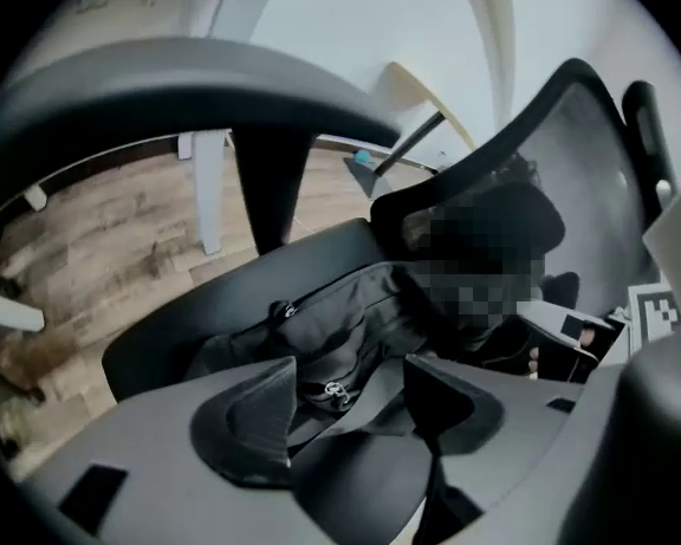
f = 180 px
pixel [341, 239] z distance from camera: 285mm.
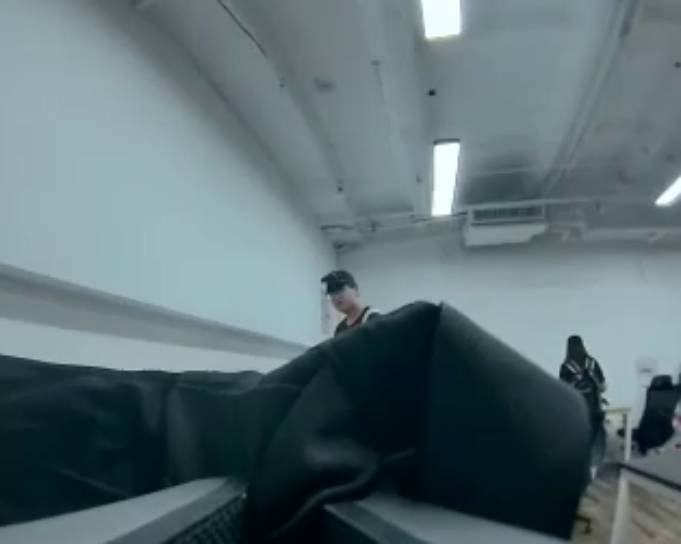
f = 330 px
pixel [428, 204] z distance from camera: 3752mm.
